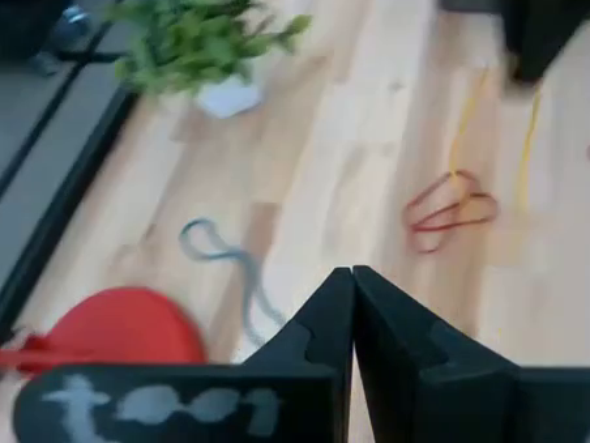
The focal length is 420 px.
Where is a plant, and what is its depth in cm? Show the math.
Pixel: (201, 39)
Opposite edges: (140, 33), (299, 33)
Size in the image = 299 - 140 = 159 px
Physical size ≈ 13.4 cm
Depth = focal length × physical size / size in the image = 420 × 13.4 / 159 = 35.4 cm
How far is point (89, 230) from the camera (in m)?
0.428
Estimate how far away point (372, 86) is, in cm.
43.3
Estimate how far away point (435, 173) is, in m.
0.371
